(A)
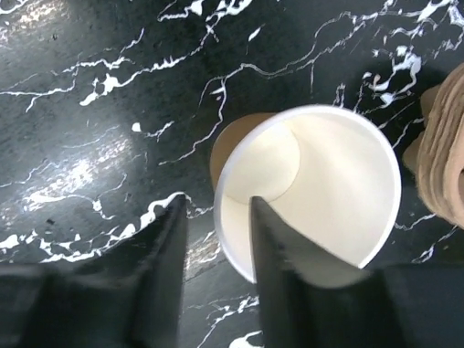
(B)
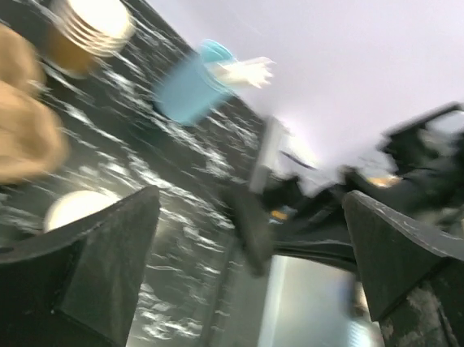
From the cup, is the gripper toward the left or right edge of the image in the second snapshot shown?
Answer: Right.
